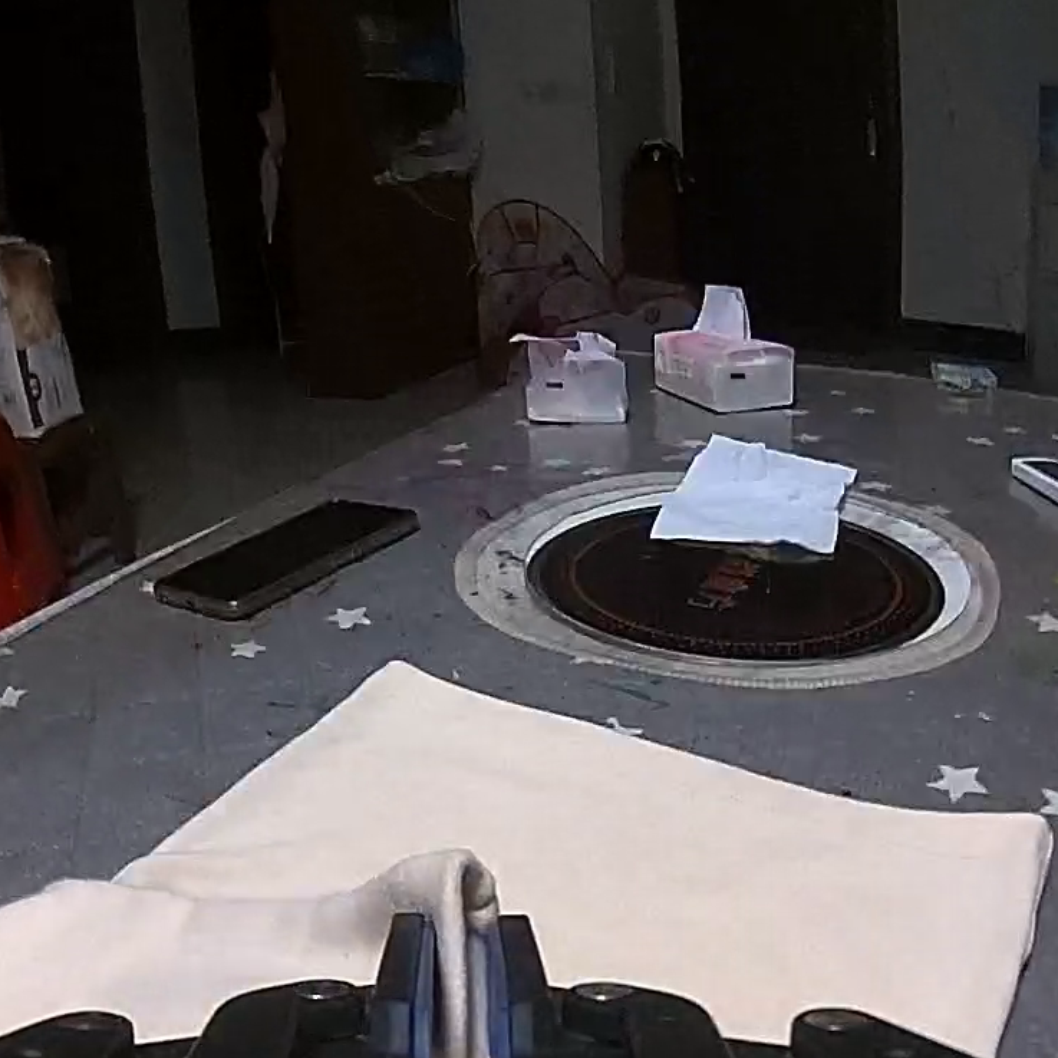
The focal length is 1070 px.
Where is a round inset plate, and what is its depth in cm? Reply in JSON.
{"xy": [729, 589], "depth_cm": 58.5}
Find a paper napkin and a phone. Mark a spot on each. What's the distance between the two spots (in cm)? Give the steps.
Paper napkin: pixel (758, 495), depth ≈ 69.1 cm
Phone: pixel (287, 557), depth ≈ 62.9 cm
Offset in the image plane ≈ 30.8 cm
Depth offset = 69.1 - 62.9 = 6.2 cm
Total distance = √(offset in the image plane² + depth offset²) = √(30.8² + 6.2²) = 31.4 cm
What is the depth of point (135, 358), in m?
4.937
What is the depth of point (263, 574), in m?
0.605
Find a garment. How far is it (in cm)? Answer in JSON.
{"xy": [744, 797], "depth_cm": 38.1}
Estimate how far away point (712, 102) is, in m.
4.362
